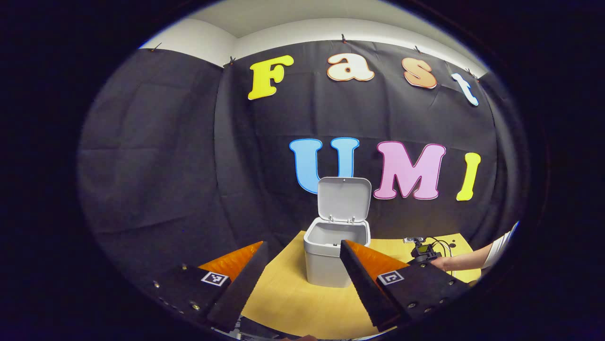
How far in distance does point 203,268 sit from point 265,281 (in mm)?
616

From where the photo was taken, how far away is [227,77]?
27.02 inches

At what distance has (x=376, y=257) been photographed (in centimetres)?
9.6

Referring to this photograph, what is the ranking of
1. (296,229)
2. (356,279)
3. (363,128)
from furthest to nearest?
(296,229), (363,128), (356,279)

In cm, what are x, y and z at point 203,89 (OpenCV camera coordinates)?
(-58.2, -56.9, 60.6)

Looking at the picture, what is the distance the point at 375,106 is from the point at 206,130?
89.6cm

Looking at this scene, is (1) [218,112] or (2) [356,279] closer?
(2) [356,279]

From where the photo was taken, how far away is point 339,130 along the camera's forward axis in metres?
0.670

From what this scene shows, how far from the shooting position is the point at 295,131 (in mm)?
739

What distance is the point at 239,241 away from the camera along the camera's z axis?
91.7 cm

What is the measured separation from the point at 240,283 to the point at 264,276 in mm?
641

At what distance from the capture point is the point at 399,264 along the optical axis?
0.249 ft

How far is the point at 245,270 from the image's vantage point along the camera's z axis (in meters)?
0.084

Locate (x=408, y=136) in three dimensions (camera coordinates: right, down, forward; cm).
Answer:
(48.2, -20.3, 54.4)

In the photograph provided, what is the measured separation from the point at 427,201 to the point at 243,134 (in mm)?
1110

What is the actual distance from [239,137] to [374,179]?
30.71 inches

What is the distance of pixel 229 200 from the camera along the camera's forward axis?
849 mm

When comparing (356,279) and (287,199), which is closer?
(356,279)

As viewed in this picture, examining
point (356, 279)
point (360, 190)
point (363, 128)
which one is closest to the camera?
point (356, 279)

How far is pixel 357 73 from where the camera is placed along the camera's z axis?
552 millimetres

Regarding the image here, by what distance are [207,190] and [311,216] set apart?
633mm

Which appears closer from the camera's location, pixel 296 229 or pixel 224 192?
pixel 224 192

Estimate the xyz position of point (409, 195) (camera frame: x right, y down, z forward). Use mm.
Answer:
(531, 115, 614)
